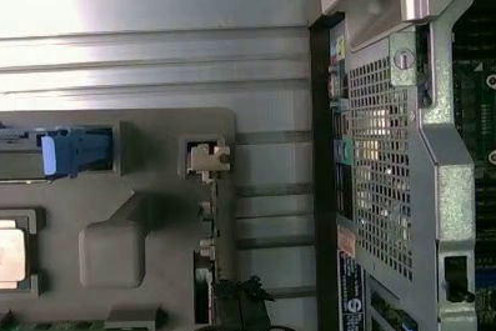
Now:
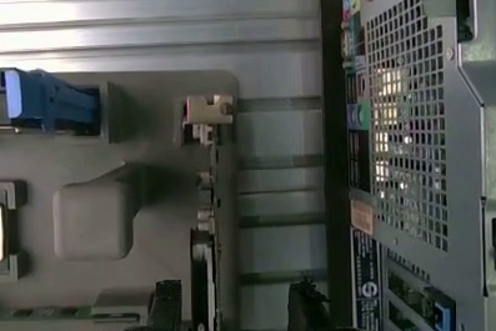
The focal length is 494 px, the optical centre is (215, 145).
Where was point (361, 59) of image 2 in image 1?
[345, 102]
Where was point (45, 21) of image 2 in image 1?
[61, 63]
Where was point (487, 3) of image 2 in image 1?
[443, 74]
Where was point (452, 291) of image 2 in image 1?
[415, 315]
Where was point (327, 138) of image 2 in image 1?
[316, 169]
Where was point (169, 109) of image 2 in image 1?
[174, 144]
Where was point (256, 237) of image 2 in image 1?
[253, 258]
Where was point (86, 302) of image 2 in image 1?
[99, 317]
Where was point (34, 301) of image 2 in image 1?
[51, 316]
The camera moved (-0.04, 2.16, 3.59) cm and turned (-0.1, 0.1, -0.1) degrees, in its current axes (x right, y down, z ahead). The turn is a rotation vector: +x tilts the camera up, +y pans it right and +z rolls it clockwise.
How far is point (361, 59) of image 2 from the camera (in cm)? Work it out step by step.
In image 1: (345, 102)
Lens distortion: small
Corrected for the turn = (345, 102) rotated by (0.1, -0.1, 0.1) degrees = (344, 101)
Disparity in y = 101 - 59 = 42 px
Pixels from centre = 101 - 145 = -44 px
Depth = (focal length × move down - pixels from centre × move ahead) / disparity = (494 × 2.16 - (-44) × 3.59) / 42 = (1067.04 - (-157.96)) / 42 = 1225 / 42 = 29.2 cm
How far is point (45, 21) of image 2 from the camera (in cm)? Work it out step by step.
In image 1: (61, 63)
Lens distortion: small
Corrected for the turn = (61, 63) rotated by (0.1, -0.1, 0.1) degrees = (60, 62)
Disparity in y = 62 - 21 = 41 px
Pixels from centre = 62 - 145 = -83 px
Depth = (focal length × move down - pixels from centre × move ahead) / disparity = (494 × 2.16 - (-83) × 3.59) / 41 = (1067.04 - (-297.97)) / 41 = 1365.01 / 41 = 33.3 cm
